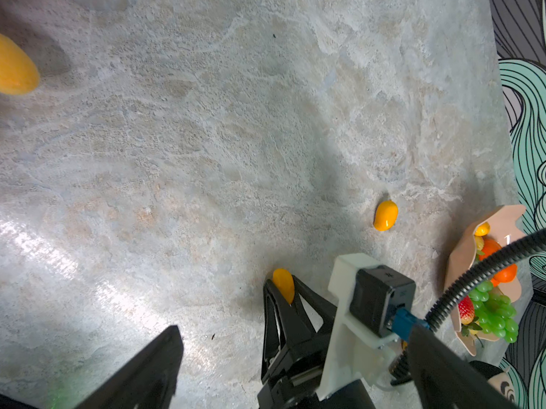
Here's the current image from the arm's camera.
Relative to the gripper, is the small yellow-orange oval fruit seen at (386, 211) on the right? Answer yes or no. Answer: yes
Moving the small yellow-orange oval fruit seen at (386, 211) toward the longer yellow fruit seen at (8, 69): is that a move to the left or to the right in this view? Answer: left
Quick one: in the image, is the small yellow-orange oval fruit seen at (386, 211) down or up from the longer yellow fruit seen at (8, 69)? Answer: down
